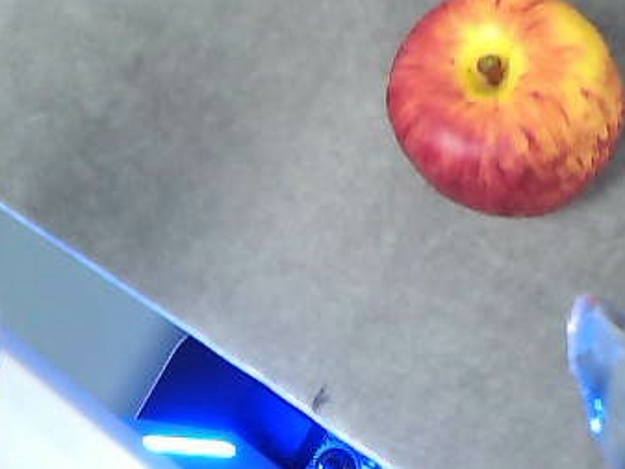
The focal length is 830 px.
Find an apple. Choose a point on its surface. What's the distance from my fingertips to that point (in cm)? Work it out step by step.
Where the fingertips would meet: at (290, 320), depth ≈ 13.4 cm
Apple: at (505, 101), depth ≈ 24.7 cm
Forward = object depth - fingertip depth = 24.7 - 13.4 = 11.3 cm
Right of the fingertips ≈ 6.3 cm
Down from the fingertips ≈ -4.3 cm
Total distance = sqrt(forward^2 + right^2 + down^2) = sqrt(11.3^2 + 6.3^2 + (-4.3)^2) = 13.6 cm
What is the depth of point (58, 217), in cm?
37.5
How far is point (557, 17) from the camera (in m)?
0.25
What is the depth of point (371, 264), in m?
0.32
